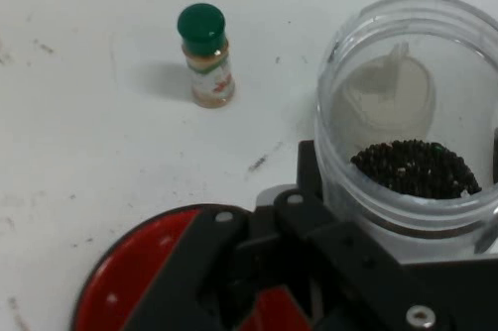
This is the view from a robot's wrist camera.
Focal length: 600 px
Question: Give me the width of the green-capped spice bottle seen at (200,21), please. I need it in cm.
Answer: 3.3 centimetres

